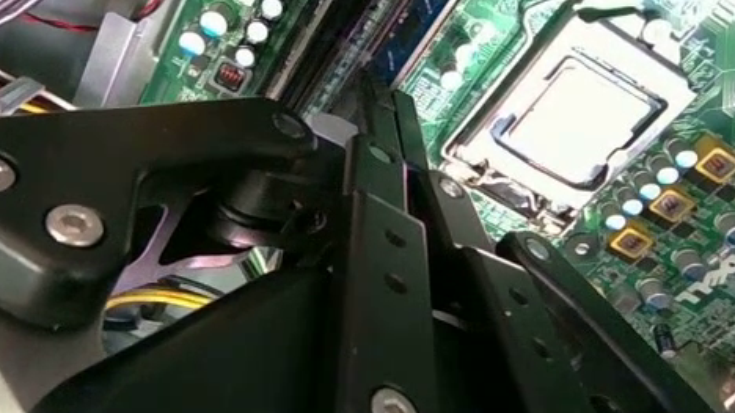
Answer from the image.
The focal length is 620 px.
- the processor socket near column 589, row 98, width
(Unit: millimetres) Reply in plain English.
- A gripper closing on the processor socket near column 589, row 98 needs an opening of about 65mm.
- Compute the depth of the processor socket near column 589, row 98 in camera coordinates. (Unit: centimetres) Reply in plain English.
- From the viewpoint of this photo, the processor socket near column 589, row 98 is 18.1cm away.
